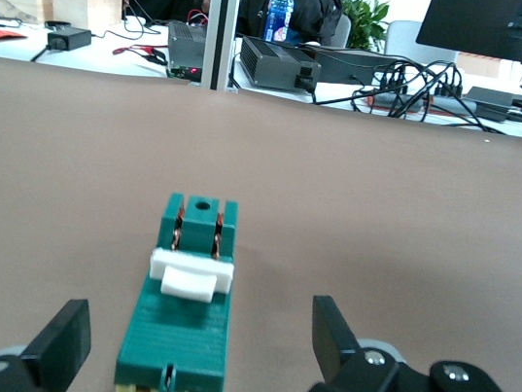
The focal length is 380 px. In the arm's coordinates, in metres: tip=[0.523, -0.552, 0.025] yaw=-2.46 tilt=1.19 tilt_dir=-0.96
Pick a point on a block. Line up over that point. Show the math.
Block: pixel (186, 315)
Going straight down, the gripper lands at: (202, 310)
Error right in the image ~ -0.007 m
Error up in the image ~ -0.004 m
Image right, in the arm's axes = (cos(yaw), sin(yaw)) = (cos(-2.46), sin(-2.46)) = (-0.777, -0.630)
Image up, in the arm's axes = (-sin(yaw), cos(yaw)) = (0.630, -0.777)
Move = error right * image right + error up * image up = -0.007 * (-0.777, -0.630) + (-0.004) * (0.630, -0.777) = (0.003, 0.008) m
Goal = tip + move = (0.523, -0.552) + (0.003, 0.008) = (0.526, -0.544) m
Distance to move = sqrt(0.003**2 + 0.008**2) = 0.009 m
Lined up already (within 0.02 m)? 0.009 < 0.02, so yes
